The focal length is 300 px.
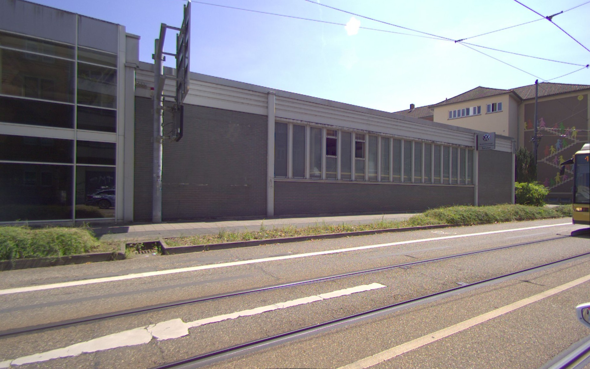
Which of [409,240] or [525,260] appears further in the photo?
[409,240]

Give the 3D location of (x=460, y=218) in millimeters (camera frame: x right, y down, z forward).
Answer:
(7349, 1384, 13596)

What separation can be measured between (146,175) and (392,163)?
13.9 m

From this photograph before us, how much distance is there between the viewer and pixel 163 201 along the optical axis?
1194 centimetres

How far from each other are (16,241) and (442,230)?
11991mm

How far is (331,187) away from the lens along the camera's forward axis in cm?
1631

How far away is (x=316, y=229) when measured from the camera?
1019 cm

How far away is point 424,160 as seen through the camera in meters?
21.0

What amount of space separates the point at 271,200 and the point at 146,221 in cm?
542

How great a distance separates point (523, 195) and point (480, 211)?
16.7 m

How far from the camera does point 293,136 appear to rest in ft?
50.1

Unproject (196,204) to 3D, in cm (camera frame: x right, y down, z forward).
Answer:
(-420, 73, 1261)

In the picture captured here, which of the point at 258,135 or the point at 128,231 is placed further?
the point at 258,135

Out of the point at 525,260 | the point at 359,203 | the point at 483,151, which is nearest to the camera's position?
the point at 525,260

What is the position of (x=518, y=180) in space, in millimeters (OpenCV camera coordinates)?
(20172, -506, 27631)

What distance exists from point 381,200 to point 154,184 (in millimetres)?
12637

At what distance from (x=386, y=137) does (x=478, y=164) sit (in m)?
10.6

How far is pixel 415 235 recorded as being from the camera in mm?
9733

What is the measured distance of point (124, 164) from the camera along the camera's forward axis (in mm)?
11117

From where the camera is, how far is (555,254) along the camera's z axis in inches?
280

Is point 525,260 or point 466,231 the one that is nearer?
point 525,260

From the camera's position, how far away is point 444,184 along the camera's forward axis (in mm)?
21700

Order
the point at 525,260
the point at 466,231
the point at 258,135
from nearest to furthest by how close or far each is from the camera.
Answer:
1. the point at 525,260
2. the point at 466,231
3. the point at 258,135
